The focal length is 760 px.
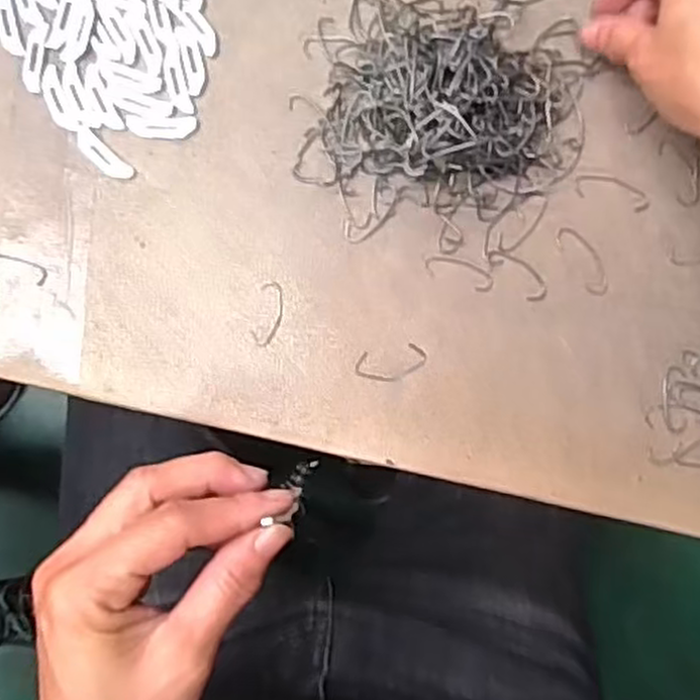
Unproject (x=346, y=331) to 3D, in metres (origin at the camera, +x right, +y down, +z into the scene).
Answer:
(-0.002, -0.009, 0.393)

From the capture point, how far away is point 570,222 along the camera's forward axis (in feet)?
1.30

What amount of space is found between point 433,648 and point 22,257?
307mm

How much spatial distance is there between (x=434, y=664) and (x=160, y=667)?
21.2cm

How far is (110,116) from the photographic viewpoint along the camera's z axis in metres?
0.40

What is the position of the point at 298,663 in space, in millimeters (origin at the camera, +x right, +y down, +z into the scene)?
(-28, 173, 417)

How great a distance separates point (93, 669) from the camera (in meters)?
0.25

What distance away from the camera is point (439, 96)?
37.6 centimetres

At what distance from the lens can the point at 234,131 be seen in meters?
0.40

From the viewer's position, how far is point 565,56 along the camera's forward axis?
399mm

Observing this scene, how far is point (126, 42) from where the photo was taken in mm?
402

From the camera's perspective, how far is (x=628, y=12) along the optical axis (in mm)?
385

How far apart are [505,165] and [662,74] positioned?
0.08 metres

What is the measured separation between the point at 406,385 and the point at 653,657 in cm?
93.9

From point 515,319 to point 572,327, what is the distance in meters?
0.03

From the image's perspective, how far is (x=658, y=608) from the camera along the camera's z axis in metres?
1.10

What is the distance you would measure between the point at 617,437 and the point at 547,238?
0.11 meters

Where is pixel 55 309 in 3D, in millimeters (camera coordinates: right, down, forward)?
(-152, -21, 395)
